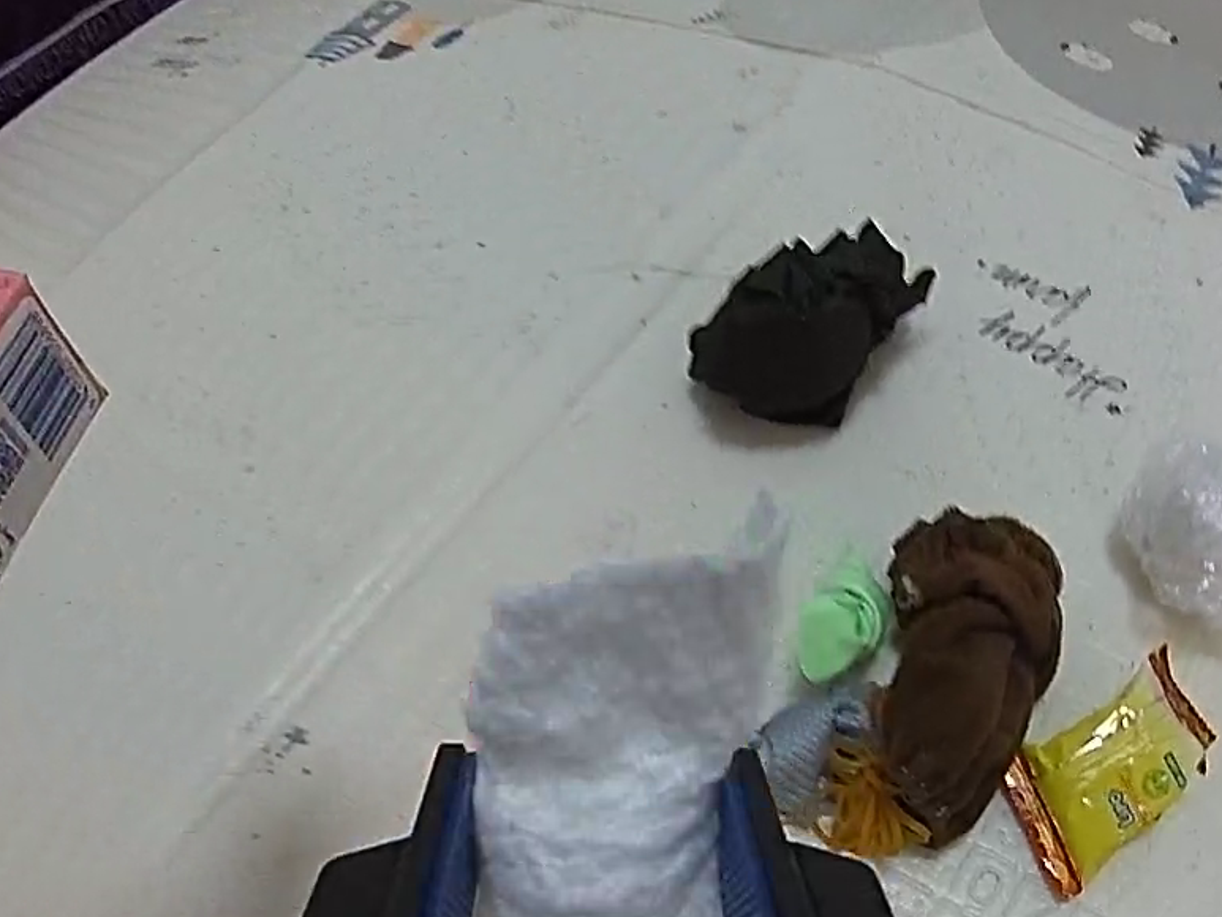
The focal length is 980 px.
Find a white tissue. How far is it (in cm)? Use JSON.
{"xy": [617, 685], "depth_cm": 10.2}
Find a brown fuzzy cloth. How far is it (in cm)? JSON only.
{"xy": [977, 584], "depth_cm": 32.5}
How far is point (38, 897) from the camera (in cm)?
37.0
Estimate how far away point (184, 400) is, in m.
0.525
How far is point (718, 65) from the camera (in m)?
0.615
